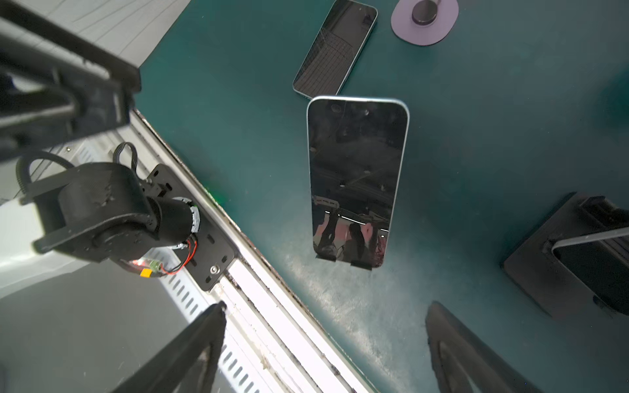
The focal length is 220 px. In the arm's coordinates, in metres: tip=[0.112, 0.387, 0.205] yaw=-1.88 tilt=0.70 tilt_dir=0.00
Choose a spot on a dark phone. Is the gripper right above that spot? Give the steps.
Dark phone: pixel (350, 19)
Going straight down, the gripper lands at: (361, 262)
Offset right in the picture ~ -0.004 m
Offset up in the picture ~ 0.323 m
Picture right, in the arm's axes = (cos(yaw), sin(yaw)) = (cos(-1.88), sin(-1.88)) = (-0.304, -0.953)
Picture up, in the arm's axes = (-sin(yaw), cos(yaw)) = (0.953, -0.304)
Move = offset right * picture right + offset up * picture up = -0.004 * (-0.304, -0.953) + 0.323 * (0.953, -0.304) = (0.309, -0.094) m
New position = tip + move = (0.112, 0.387) + (0.309, -0.094) = (0.421, 0.293) m
Distance to move = sqrt(0.309**2 + (-0.094)**2) = 0.323 m
Lined up (within 0.02 m)? 0.323 >= 0.02, so no
